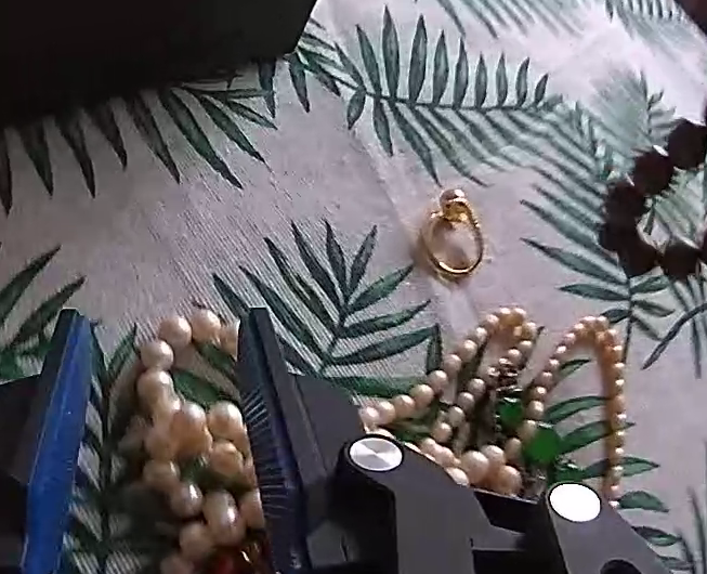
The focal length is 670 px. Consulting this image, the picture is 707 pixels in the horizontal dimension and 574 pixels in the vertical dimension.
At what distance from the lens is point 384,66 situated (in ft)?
0.755

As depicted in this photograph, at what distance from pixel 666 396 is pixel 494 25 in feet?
0.553

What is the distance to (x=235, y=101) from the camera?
0.641 ft

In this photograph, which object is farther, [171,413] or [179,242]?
[179,242]

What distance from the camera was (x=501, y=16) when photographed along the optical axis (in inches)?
11.04

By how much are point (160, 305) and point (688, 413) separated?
7.27 inches

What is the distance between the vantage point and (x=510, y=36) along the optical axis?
0.276 meters

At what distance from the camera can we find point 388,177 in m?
0.206

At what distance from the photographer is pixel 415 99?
228 millimetres

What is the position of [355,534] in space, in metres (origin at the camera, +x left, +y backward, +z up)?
(-0.002, -0.077, -0.030)

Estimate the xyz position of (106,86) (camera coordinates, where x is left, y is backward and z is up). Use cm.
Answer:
(6.7, -16.9, 5.5)

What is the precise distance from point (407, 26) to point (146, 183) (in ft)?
0.434

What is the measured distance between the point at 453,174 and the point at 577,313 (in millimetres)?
63

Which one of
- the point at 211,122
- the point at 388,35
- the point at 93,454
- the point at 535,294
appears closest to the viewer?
the point at 93,454

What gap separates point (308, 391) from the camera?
0.322 ft

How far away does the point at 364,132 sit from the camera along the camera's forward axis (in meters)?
0.211

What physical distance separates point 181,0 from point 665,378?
0.657 feet

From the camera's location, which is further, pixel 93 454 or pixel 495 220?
pixel 495 220

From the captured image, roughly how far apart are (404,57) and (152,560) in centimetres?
18.8

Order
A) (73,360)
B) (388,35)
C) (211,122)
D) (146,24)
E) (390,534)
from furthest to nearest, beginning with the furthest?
1. (388,35)
2. (211,122)
3. (146,24)
4. (73,360)
5. (390,534)

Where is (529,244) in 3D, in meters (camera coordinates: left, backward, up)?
(-0.060, -0.218, 0.012)

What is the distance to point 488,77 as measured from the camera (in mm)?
252

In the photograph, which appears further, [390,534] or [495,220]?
[495,220]
